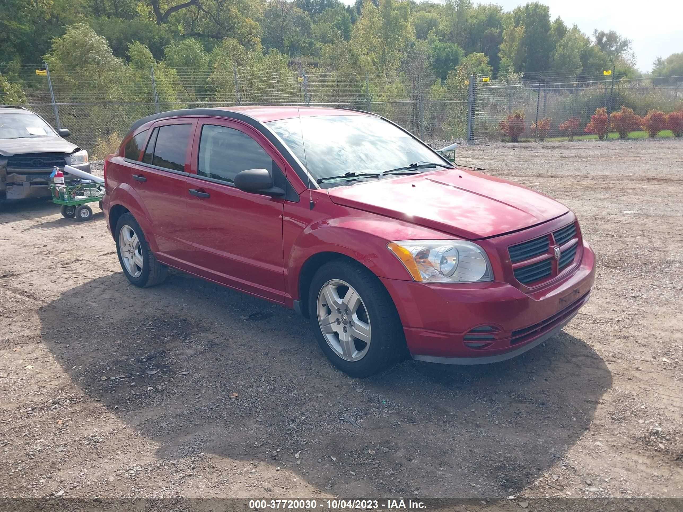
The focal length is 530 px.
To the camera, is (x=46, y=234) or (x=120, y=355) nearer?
(x=120, y=355)

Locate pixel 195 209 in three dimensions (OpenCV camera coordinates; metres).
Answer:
(-1.32, -0.42, 4.77)

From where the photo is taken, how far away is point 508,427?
3.18m

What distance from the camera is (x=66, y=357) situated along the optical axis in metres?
4.34

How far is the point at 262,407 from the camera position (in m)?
3.50

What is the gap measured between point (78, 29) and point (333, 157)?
28551mm

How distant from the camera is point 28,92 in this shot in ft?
71.6

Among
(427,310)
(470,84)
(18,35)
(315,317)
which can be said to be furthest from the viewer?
(18,35)

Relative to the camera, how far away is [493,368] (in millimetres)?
3889

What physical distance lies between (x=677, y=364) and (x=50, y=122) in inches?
824

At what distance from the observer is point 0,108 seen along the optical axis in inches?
452

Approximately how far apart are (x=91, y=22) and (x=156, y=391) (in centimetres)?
4855

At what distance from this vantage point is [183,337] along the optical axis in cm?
462

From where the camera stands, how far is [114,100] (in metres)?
22.0

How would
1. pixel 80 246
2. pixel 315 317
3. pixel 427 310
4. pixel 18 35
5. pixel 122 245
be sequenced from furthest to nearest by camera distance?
pixel 18 35 > pixel 80 246 > pixel 122 245 > pixel 315 317 > pixel 427 310

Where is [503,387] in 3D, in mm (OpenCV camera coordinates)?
(1105, 898, 3627)

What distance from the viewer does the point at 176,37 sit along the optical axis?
175ft

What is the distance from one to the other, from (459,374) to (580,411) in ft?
2.73

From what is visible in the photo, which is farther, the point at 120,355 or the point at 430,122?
the point at 430,122

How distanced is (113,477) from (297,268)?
1794mm

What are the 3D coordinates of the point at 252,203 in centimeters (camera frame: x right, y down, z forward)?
(-71, -42, 425)

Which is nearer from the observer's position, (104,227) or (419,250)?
(419,250)

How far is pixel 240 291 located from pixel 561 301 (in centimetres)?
258
